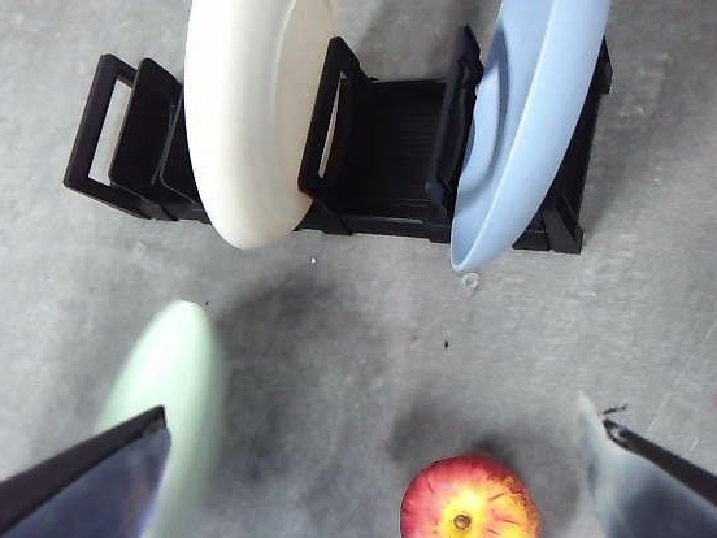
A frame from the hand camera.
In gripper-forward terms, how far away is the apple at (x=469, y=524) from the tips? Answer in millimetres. Close to 122 mm.
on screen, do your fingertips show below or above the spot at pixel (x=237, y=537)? In the 2D image, the fingertips are above the spot at pixel (x=237, y=537).
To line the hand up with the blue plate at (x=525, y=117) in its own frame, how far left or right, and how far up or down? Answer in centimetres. The in-plane displacement from the gripper axis to the blue plate at (x=525, y=117) amounts to 5.3 cm to the right and 6.1 cm up.
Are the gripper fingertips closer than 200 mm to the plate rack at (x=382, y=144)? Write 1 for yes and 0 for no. 0
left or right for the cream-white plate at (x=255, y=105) The cream-white plate at (x=255, y=105)? left.
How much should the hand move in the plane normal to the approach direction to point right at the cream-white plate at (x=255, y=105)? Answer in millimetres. Move the gripper 59 mm to the left and 62 mm up.
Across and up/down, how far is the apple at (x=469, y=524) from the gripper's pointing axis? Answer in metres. In the tool frame, pointing the fingers straight at the apple at (x=469, y=524) calls for a shift of 0.046 m to the right and 0.136 m down.
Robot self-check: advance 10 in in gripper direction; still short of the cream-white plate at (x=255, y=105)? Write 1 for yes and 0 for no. 0
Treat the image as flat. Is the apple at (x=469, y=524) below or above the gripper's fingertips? The apple at (x=469, y=524) appears below the gripper's fingertips in the image.
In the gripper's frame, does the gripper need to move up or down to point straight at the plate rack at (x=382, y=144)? To aim directly at the plate rack at (x=382, y=144), the end effector must shift, in its own frame, up.
